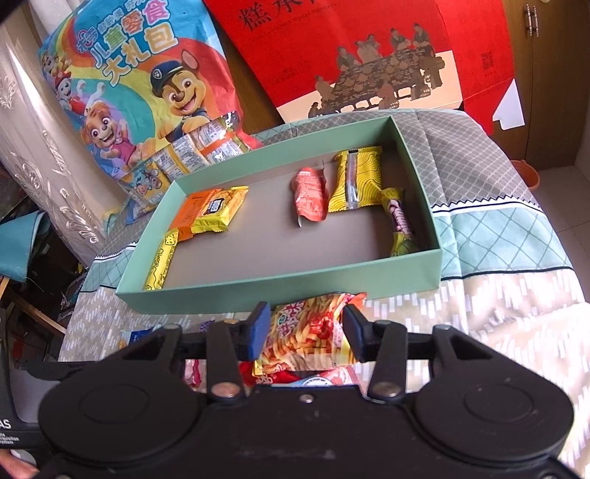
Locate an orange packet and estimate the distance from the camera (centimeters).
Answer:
(194, 210), 41.6 centimeters

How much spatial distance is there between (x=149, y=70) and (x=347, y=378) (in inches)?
21.60

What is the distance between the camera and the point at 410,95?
434 millimetres

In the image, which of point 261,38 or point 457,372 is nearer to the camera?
point 457,372

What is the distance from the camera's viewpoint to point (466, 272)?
0.22 metres

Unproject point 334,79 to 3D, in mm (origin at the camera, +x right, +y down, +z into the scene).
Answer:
(51, -291, 425)

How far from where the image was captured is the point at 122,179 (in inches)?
18.77

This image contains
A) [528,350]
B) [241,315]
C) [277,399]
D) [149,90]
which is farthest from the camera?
[149,90]

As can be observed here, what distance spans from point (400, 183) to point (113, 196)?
2.357 ft

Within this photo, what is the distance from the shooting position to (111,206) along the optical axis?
24.69 inches

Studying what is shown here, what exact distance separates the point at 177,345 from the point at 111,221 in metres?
0.75

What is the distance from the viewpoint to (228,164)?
41.7 centimetres

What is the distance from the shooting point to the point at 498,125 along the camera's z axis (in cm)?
48.0

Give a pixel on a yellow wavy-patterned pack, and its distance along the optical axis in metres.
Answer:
(356,179), 0.320 metres

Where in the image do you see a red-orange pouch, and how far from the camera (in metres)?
(309, 195), 0.340 metres

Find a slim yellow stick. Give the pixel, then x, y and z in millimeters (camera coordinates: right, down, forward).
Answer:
(160, 259), at (-210, 24, 360)

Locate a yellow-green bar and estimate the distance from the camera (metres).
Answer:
(399, 224), 0.246 metres

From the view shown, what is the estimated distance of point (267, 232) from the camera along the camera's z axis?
0.35 metres

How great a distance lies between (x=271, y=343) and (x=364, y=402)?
16.3 cm

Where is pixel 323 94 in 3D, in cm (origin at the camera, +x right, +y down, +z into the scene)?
(3.3, -27.2, 44.9)

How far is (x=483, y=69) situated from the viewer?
379 millimetres

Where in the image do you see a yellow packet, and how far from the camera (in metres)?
(218, 212), 0.377 metres

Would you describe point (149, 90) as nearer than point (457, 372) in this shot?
No
